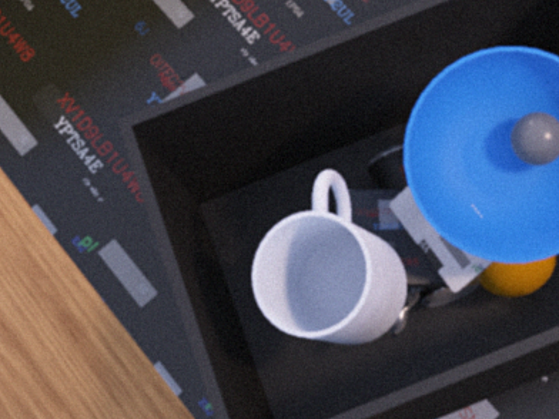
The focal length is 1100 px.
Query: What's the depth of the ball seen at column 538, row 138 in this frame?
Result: about 78.1 cm
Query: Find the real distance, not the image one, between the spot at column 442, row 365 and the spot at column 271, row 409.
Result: about 14.9 cm
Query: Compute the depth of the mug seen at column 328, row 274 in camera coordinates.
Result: about 84.4 cm
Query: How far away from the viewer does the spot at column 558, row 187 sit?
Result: about 81.6 cm
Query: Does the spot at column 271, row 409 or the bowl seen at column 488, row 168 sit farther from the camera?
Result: the spot at column 271, row 409
